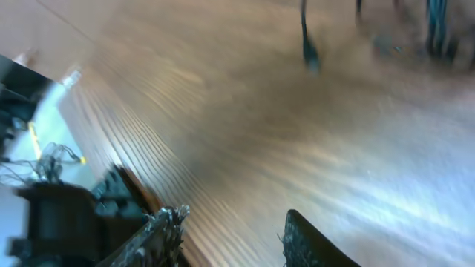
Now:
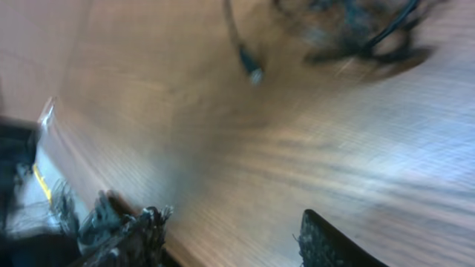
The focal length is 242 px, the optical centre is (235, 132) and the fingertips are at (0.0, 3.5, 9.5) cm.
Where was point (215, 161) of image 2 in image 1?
[236, 160]
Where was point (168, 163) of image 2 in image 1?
[187, 152]
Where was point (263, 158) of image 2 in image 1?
[286, 168]
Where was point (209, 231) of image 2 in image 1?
[217, 225]
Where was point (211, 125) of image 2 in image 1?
[239, 127]
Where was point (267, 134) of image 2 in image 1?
[295, 146]
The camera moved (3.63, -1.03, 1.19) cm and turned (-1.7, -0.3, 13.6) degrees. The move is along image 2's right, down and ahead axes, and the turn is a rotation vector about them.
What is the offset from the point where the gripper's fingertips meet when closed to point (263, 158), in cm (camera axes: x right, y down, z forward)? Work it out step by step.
In image 1: (286, 168)
Lens distortion: small
Corrected for the turn = (286, 168) rotated by (1.7, 0.3, -13.6) degrees = (293, 148)
Shift in x = 293 - 263 = 30 px
Pixels from centre = 293 - 235 = 58 px
Depth = (focal length × move right - pixels from centre × move ahead) / shift = (242 × 3.63 - 58 × 1.19) / 30 = (878.46 - 69.02) / 30 = 809.44 / 30 = 27.0 cm
Right of the camera = (x - centre x) × depth / focal length = (263 - 235) × 27.0 / 242 = 3.1 cm
Down from the camera = (y - centre y) × depth / focal length = (158 - 132) × 27.0 / 242 = 2.9 cm
From the fingertips = (right, down, depth) - fingertips = (3.1, 2.9, 27.0) - (0.0, 3.5, 9.5) = (3.1, -0.6, 17.5) cm
Would closing now pinch that exact spot? no
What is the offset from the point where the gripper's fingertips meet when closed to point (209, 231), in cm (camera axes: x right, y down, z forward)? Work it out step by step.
In image 1: (217, 225)
Lens distortion: small
Corrected for the turn = (217, 225) rotated by (1.7, 0.3, -13.6) degrees = (240, 218)
Shift in x = 240 - 209 = 31 px
Pixels from centre = 240 - 235 = 5 px
Depth = (focal length × move right - pixels from centre × move ahead) / shift = (242 × 3.63 - 5 × 1.19) / 31 = (878.46 - 5.95) / 31 = 872.51 / 31 = 28.1 cm
Right of the camera ≈ -3.0 cm
Down from the camera ≈ 11.7 cm
From the fingertips = (right, down, depth) - fingertips = (-3.0, 11.7, 28.1) - (0.0, 3.5, 9.5) = (-3.0, 8.2, 18.6) cm
Would closing now pinch that exact spot? no
